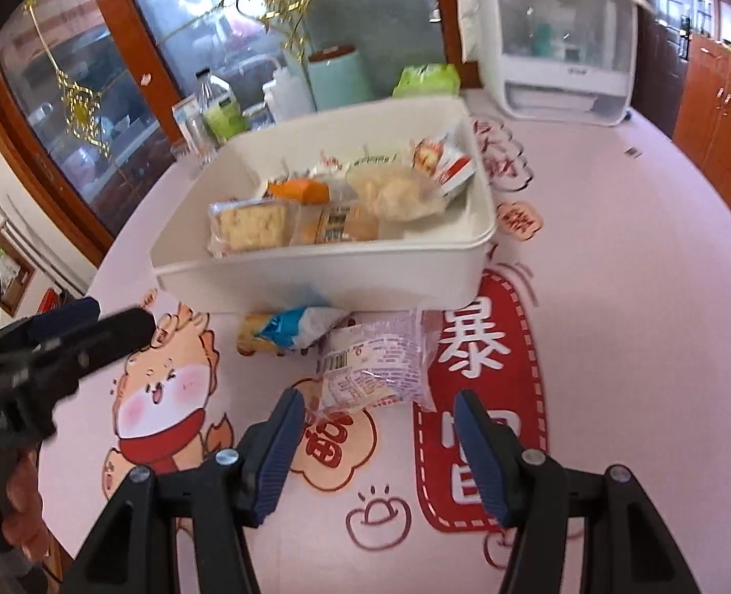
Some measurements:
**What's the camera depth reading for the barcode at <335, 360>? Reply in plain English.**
Roughly 21.0 centimetres.

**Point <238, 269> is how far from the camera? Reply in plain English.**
Looks like 22.5 centimetres.

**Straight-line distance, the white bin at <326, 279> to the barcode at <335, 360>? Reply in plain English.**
~5.8 centimetres

